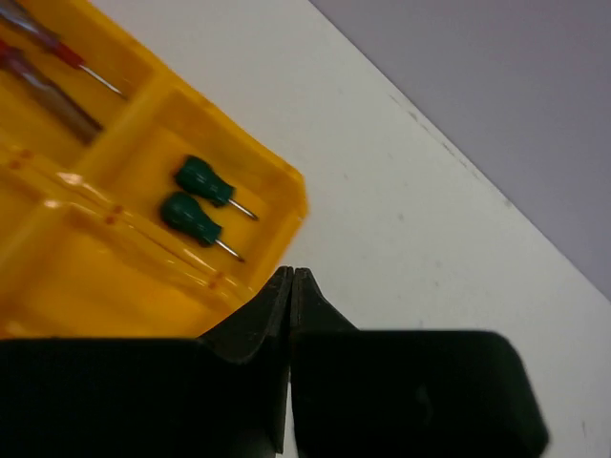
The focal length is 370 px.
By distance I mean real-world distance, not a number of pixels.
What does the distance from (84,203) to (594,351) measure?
0.848 meters

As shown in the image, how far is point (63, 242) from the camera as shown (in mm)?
304

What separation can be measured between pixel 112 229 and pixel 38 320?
0.111m

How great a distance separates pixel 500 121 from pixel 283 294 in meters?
0.496

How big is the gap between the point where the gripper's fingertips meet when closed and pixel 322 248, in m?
0.280

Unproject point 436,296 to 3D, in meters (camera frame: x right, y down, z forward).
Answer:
(0.176, 0.085, 0.508)

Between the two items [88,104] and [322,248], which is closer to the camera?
[88,104]

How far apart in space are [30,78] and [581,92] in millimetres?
536

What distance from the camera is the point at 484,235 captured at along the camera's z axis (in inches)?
22.50

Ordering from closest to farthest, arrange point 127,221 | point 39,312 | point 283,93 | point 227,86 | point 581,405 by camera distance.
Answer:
point 127,221 → point 39,312 → point 227,86 → point 283,93 → point 581,405

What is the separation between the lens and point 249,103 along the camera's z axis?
406mm

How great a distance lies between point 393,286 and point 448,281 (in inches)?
3.94

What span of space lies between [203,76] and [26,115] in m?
0.162

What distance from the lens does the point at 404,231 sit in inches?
19.39

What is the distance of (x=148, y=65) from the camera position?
276 mm

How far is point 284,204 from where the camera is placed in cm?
37.5

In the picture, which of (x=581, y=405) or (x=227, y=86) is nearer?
(x=227, y=86)

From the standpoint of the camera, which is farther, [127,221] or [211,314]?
[211,314]

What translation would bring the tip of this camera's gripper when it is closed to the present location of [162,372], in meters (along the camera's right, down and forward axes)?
(-0.007, -0.004, -0.117)

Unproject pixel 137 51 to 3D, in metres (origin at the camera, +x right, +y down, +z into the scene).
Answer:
(-0.126, -0.136, 0.274)

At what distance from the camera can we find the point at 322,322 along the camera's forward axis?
8.9 centimetres

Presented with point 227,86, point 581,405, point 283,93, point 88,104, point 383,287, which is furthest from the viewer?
point 581,405

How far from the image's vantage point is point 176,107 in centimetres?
31.3

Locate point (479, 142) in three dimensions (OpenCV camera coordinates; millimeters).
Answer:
(250, -133, 540)

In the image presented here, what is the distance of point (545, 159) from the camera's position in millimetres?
514

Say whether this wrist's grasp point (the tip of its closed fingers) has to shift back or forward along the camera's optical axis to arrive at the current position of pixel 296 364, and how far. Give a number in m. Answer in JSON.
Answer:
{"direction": "back", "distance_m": 0.116}

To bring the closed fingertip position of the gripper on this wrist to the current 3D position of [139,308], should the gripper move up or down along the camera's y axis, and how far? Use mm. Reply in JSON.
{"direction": "down", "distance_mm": 50}
